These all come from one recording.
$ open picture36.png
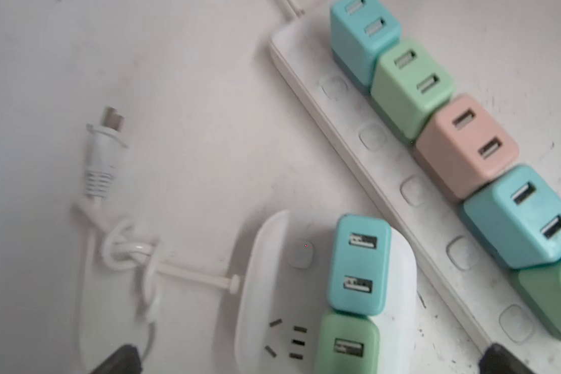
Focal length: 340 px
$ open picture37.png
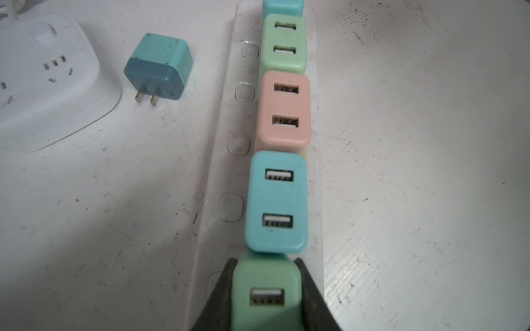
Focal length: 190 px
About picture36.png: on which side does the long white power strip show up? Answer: Right.
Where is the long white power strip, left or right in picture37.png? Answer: Left.
